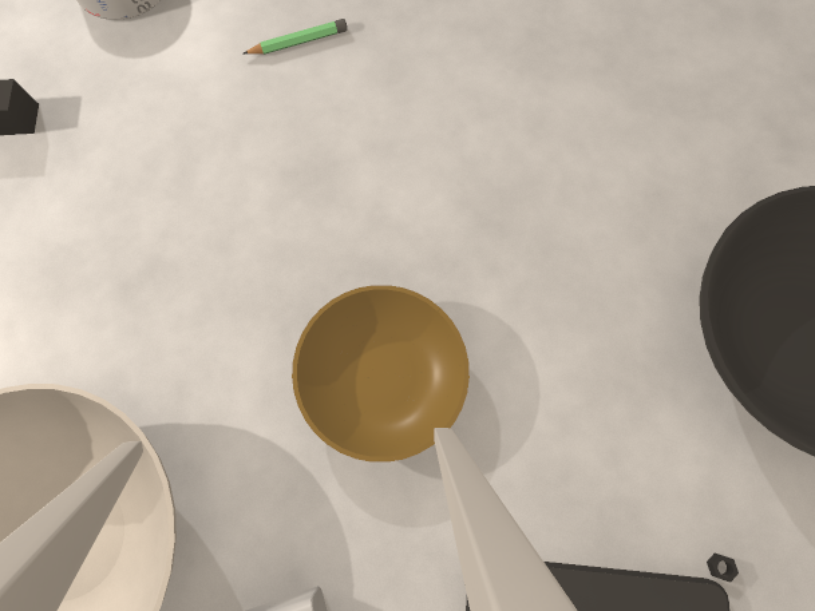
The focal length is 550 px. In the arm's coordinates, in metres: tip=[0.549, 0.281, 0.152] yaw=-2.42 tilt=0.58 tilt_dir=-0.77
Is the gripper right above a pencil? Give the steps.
Pencil: at (299, 38)
Where the gripper would land: (345, 448)
Error right in the picture ≈ -0.029 m
Error up in the picture ≈ 0.314 m
Picture right, in the arm's axes = (cos(yaw), sin(yaw)) = (cos(-2.42), sin(-2.42)) = (-0.751, -0.661)
Picture up, in the arm's axes = (-sin(yaw), cos(yaw)) = (0.661, -0.751)
Move = error right × picture right + error up × picture up = -0.029 × (-0.751, -0.661) + 0.314 × (0.661, -0.751) = (0.229, -0.217) m
Target = tip + move = (0.549, 0.281) + (0.229, -0.217) = (0.778, 0.064) m
Distance to move = √(0.229² + (-0.217)²) = 0.315 m
Lined up (within 0.02 m)? 0.315 ≥ 0.02, so no
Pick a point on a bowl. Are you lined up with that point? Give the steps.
Bowl: at (380, 373)
Where the gripper would land: (345, 448)
Error right in the picture ≈ 0.022 m
Error up in the picture ≈ 0.046 m
Picture right, in the arm's axes = (cos(yaw), sin(yaw)) = (cos(-2.42), sin(-2.42)) = (-0.751, -0.661)
Picture up, in the arm's axes = (-sin(yaw), cos(yaw)) = (0.661, -0.751)
Move = error right × picture right + error up × picture up = 0.022 × (-0.751, -0.661) + 0.046 × (0.661, -0.751) = (0.014, -0.049) m
Target = tip + move = (0.549, 0.281) + (0.014, -0.049) = (0.563, 0.232) m
Distance to move = √(0.014² + (-0.049)²) = 0.051 m
Lined up (within 0.02 m)? 0.051 ≥ 0.02, so no
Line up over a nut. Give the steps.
Nut: at (730, 567)
Where the gripper would land: (345, 448)
Error right in the picture ≈ 0.219 m
Error up in the picture ≈ -0.077 m
Picture right, in the arm's axes = (cos(yaw), sin(yaw)) = (cos(-2.42), sin(-2.42)) = (-0.751, -0.661)
Picture up, in the arm's axes = (-sin(yaw), cos(yaw)) = (0.661, -0.751)
Move = error right × picture right + error up × picture up = 0.219 × (-0.751, -0.661) + (-0.077) × (0.661, -0.751) = (-0.215, -0.087) m
Target = tip + move = (0.549, 0.281) + (-0.215, -0.087) = (0.334, 0.194) m
Distance to move = √((-0.215)² + (-0.087)²) = 0.232 m
Lined up before the move (within 0.02 m)? 0.232 ≥ 0.02, so no
